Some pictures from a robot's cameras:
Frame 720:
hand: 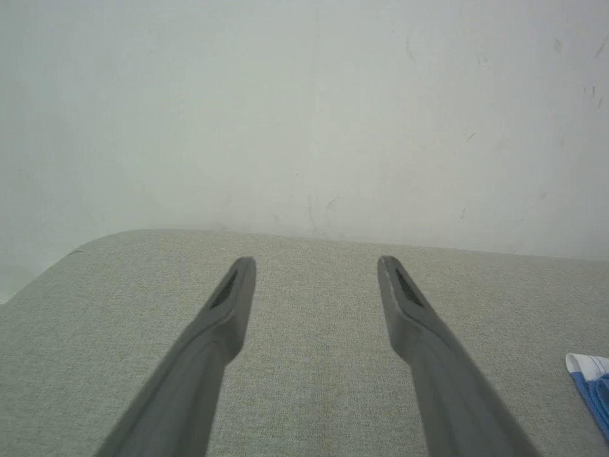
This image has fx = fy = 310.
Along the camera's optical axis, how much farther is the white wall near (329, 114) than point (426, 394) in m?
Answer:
0.391 meters.
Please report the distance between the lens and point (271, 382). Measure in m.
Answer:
0.212 meters.
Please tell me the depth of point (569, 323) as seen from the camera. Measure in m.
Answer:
0.263 meters.
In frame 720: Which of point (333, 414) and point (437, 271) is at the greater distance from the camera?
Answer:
Point (437, 271).
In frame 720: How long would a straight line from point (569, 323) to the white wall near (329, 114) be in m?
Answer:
0.378 meters.
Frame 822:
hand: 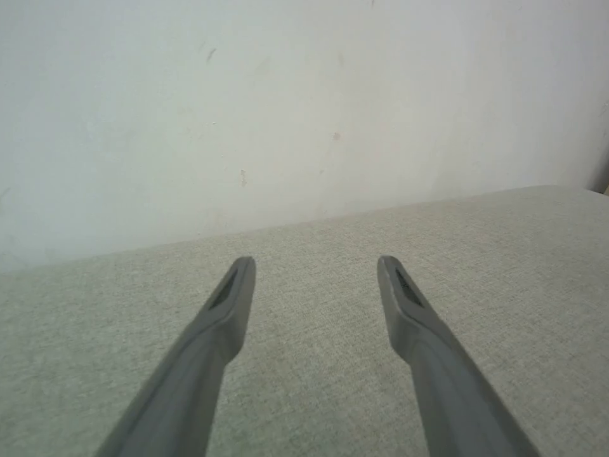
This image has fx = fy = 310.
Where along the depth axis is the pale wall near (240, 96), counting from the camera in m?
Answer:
0.332 meters.
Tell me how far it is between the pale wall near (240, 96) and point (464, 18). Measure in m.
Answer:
0.330 meters.
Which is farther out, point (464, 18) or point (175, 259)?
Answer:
Point (464, 18).
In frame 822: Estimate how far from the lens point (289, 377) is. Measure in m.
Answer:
0.138 meters.
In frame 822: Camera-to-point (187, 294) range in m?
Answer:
0.196 meters.
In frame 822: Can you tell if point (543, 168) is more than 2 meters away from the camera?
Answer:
No.
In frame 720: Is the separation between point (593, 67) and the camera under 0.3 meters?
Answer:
No.
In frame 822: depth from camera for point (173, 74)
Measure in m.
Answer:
0.297 meters.
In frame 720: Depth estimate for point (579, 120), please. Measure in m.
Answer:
0.427 meters.
